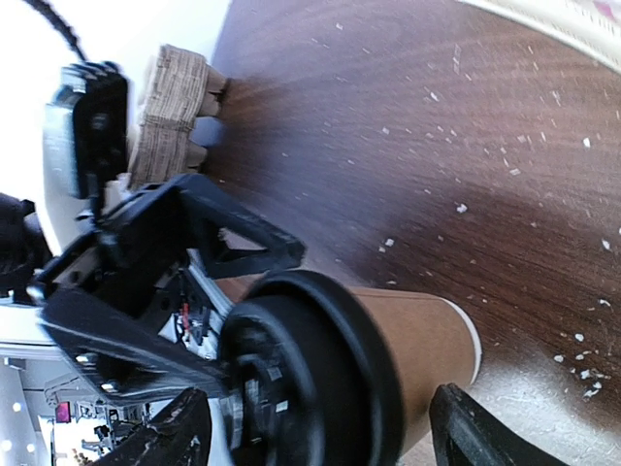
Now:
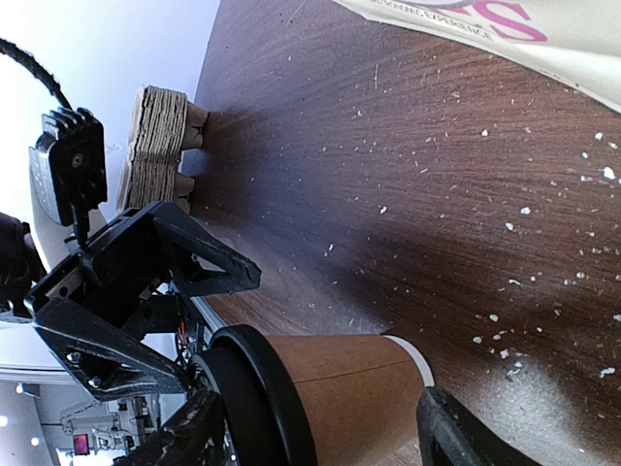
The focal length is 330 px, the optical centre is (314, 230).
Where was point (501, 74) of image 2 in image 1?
[605, 83]
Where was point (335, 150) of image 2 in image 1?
[400, 134]
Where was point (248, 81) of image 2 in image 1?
[282, 47]
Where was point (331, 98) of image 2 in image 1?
[395, 75]
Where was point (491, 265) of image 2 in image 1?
[583, 283]
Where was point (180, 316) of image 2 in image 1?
[184, 297]
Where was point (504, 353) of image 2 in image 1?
[584, 374]
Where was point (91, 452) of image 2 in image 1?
[73, 420]
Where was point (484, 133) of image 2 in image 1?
[586, 142]
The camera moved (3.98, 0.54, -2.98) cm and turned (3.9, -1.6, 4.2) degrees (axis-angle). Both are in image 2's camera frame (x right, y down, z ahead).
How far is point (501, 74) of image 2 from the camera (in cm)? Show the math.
In image 1: (605, 83)
Lens distortion: too large to triangulate
Depth by eye ≈ 12.8 cm
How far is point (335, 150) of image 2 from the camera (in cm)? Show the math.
In image 1: (400, 134)
Lens distortion: small
Without the rotation = (400, 134) rotated by (-3.9, 1.6, -4.2) degrees = (402, 151)
Parallax in x = 402 − 335 = 67 px
Pixels from centre = 402 − 314 = 88 px
Depth = (focal length × move right − pixels from centre × move ahead) ÷ parallax = (330 × 3.98 − 88 × (-2.98)) ÷ 67 = (1313.4 − (-262.24)) ÷ 67 = 1575.64 ÷ 67 = 23.5 cm
